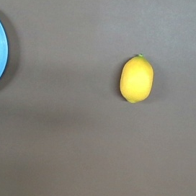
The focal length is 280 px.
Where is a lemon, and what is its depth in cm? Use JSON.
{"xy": [136, 80], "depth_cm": 50.7}
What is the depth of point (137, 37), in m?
0.55
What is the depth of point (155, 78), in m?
0.57
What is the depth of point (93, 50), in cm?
56.1
